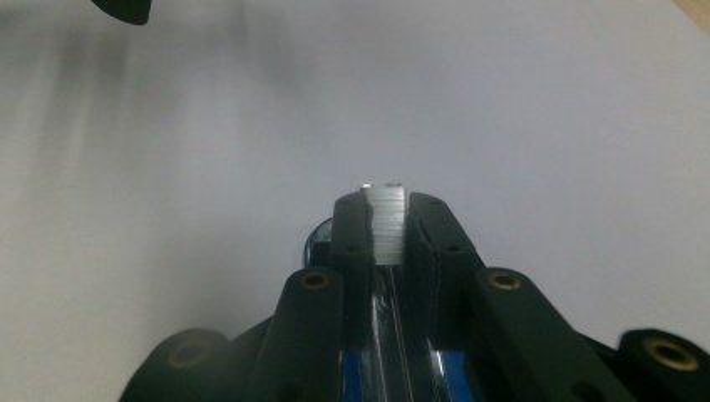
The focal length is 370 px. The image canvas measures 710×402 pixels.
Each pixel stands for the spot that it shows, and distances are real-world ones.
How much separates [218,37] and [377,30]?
101 mm

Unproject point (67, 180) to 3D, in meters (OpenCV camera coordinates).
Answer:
(-0.135, -0.010, 0.171)

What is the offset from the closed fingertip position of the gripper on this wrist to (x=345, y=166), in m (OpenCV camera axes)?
(-0.013, -0.023, 0.062)

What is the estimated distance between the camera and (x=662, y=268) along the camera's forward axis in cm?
14.7

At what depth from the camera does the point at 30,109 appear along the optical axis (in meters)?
0.194

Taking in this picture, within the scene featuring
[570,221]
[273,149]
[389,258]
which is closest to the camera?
[389,258]

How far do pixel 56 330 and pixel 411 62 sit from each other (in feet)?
0.692

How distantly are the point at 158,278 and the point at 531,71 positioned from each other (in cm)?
22.2

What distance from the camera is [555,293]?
0.142 meters

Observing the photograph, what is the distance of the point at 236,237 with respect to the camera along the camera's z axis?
15.5 cm

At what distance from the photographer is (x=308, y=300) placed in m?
0.065

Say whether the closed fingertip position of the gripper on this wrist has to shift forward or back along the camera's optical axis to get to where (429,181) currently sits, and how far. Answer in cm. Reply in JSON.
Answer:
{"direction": "forward", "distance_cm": 5.8}

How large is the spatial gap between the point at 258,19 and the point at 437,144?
0.151 m

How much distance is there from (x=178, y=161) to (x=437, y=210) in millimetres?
137

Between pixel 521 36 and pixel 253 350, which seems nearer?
pixel 253 350

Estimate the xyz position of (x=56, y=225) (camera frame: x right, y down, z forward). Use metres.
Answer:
(-0.130, 0.011, 0.158)

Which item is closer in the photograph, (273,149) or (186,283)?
(186,283)

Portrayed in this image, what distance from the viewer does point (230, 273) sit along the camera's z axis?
146mm

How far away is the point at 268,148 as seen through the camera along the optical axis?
18.1 centimetres

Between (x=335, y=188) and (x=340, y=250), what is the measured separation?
3.65 inches

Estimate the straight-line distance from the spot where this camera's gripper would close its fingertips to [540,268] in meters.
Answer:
0.078

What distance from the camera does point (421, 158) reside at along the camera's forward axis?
178 millimetres

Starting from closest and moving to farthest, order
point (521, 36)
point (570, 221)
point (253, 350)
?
point (253, 350) → point (570, 221) → point (521, 36)

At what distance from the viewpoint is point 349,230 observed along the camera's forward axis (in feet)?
0.279

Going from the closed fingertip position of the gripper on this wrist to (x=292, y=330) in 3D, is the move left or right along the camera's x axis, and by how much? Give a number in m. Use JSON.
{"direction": "left", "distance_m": 0.019}

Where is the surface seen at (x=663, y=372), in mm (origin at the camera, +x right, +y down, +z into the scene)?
(43, 24, 51)

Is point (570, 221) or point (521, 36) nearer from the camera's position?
point (570, 221)
